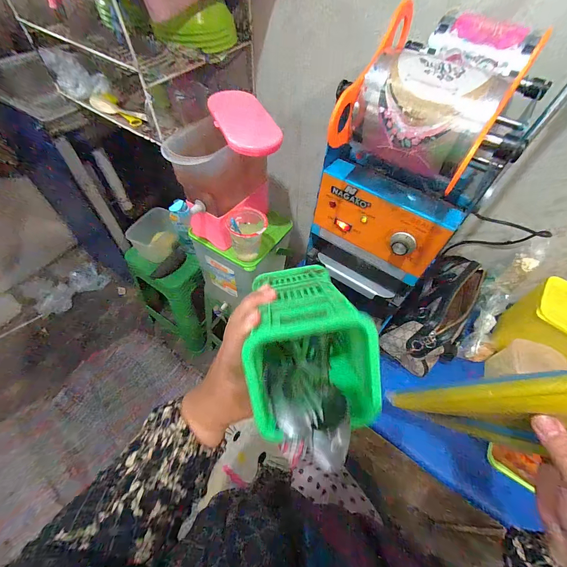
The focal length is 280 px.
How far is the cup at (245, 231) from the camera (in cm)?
65.6
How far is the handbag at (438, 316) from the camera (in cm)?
58.2
